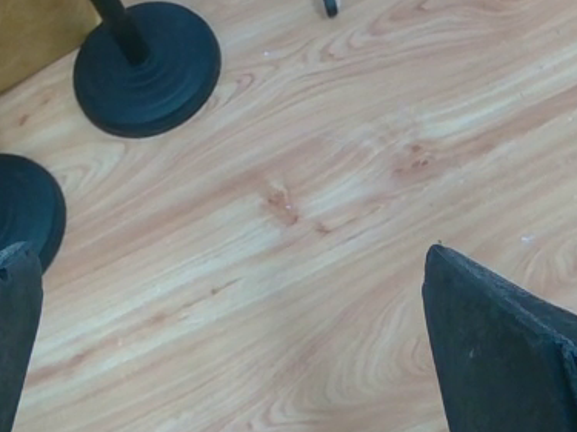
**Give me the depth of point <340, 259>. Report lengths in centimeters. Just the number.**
40.4

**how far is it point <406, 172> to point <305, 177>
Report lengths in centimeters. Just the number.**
6.3

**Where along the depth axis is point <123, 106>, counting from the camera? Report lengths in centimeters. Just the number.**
45.0

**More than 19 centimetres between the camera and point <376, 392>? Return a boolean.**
True

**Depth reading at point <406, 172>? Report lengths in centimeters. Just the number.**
41.8

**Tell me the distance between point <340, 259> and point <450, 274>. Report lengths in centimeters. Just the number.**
26.9

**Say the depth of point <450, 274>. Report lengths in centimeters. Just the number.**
13.6

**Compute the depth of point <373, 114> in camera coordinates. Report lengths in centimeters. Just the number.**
43.6

